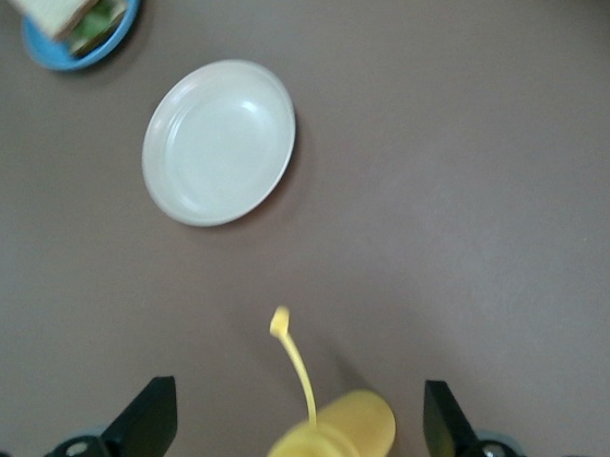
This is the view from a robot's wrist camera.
Is the yellow squeeze bottle to the gripper's left or to its right?
right

Camera view: the cream-white plate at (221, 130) left or right of the gripper?
left

For this image, determine the depth of the yellow squeeze bottle.
249 mm

